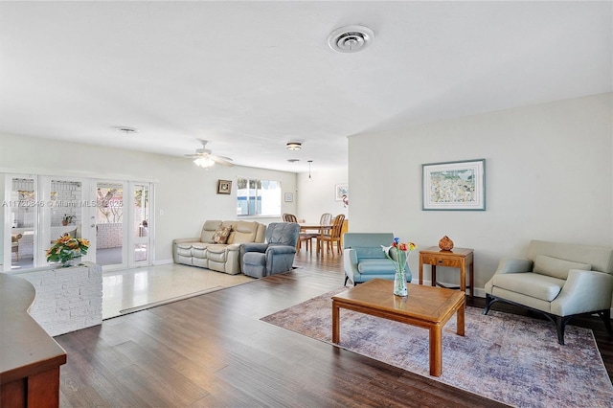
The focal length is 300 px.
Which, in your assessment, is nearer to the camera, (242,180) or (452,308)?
(452,308)

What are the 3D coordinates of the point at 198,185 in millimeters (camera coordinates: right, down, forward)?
(-2609, -452, 7309)

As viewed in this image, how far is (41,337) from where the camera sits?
85 cm

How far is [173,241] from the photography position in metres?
6.76

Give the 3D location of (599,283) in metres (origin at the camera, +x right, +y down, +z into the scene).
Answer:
(2.71, 0.73, 2.79)

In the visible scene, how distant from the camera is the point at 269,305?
3746 millimetres

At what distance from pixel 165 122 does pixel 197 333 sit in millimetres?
2839

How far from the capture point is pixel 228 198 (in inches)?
316

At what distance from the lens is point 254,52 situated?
2.36 metres

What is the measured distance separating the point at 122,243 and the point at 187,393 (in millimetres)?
5025

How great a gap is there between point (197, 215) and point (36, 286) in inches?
180

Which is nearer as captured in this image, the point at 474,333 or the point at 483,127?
the point at 474,333

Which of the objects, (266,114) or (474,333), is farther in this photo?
(266,114)

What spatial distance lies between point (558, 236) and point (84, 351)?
16.3 ft

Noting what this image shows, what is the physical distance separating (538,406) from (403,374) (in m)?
0.79

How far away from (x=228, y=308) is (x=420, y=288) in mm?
2191

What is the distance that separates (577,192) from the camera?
3.41 metres

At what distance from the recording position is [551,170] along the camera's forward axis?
3549 millimetres

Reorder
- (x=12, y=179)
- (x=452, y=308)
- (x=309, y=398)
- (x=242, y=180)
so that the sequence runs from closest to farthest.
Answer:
(x=309, y=398) → (x=452, y=308) → (x=12, y=179) → (x=242, y=180)

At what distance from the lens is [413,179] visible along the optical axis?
4.57 metres

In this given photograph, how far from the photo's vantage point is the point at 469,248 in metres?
4.06

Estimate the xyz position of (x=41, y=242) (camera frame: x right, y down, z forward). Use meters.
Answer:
(-4.44, 0.65, 5.06)

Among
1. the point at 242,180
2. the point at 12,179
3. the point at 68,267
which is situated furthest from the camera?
the point at 242,180
